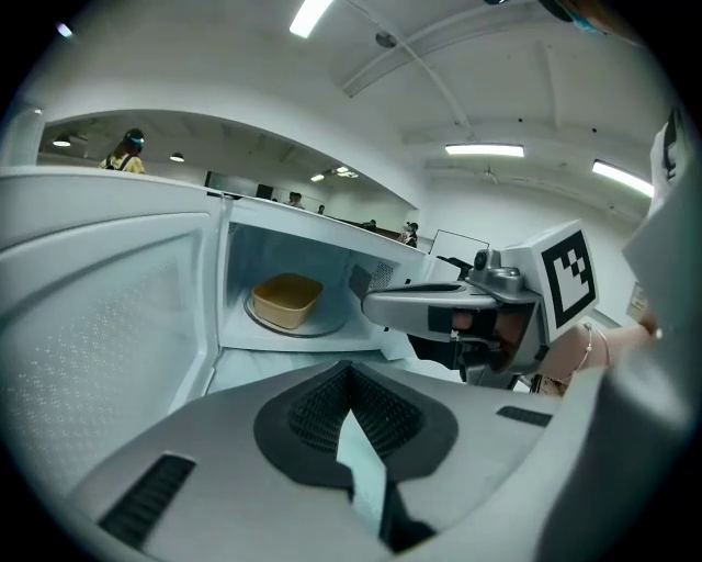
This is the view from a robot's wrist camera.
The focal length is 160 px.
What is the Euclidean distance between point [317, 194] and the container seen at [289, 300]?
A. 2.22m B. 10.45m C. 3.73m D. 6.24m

D

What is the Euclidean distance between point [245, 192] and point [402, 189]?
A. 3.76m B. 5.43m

B

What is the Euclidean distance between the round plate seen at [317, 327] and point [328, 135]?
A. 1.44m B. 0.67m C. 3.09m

C

